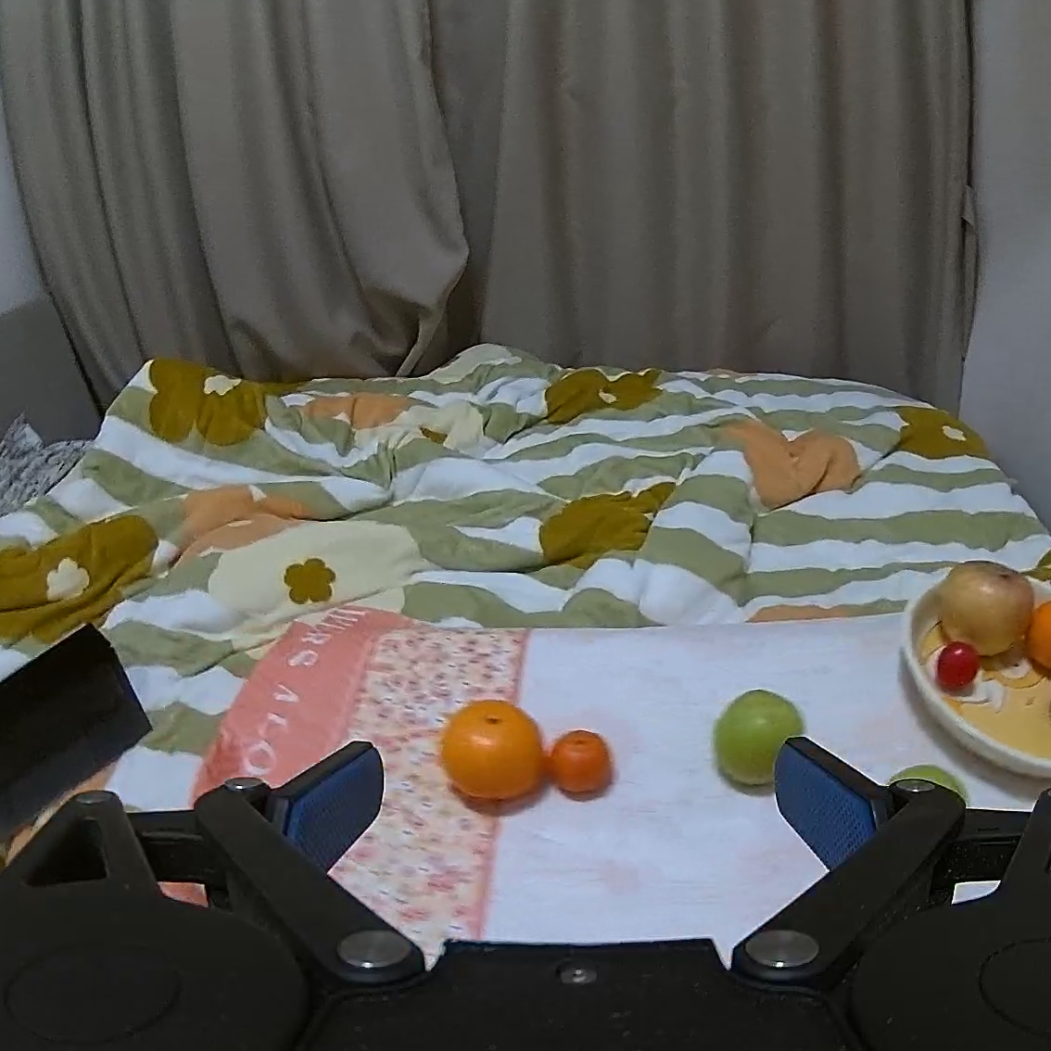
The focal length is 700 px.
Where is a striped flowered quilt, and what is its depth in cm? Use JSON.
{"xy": [487, 504], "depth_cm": 96.7}
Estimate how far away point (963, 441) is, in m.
1.12
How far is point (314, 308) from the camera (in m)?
1.30
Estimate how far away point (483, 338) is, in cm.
146.4
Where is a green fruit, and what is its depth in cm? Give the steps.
Position in the image: (758, 724)
Edges: (727, 780), (778, 694)
Size in pixels = √((778 − 727)² + (780 − 694)²) = 100 px
True size ≈ 5.7 cm
Depth = focal length × true size / size in pixels = 700 × 5.7 / 100 = 39.9 cm
